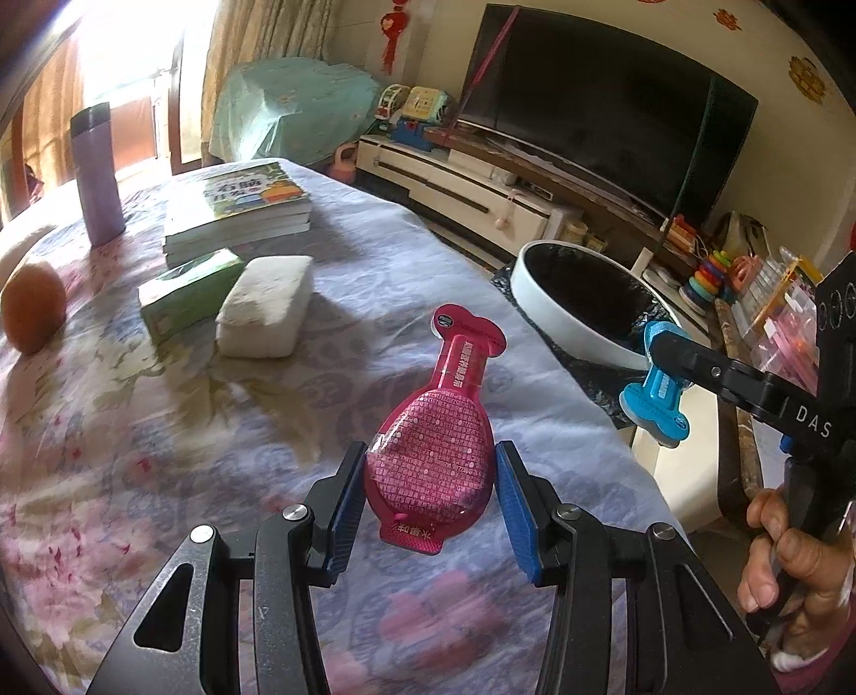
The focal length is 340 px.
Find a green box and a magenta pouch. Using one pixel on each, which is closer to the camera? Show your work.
Green box: pixel (188, 293), depth: about 18.2 cm
Magenta pouch: pixel (429, 462), depth: about 10.5 cm
Compare the depths: 10.5 < 18.2
Closer to the camera: magenta pouch
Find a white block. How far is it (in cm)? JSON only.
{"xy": [262, 312], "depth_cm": 17.5}
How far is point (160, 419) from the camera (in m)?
0.147
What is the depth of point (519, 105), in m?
1.056
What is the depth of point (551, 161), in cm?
111.5
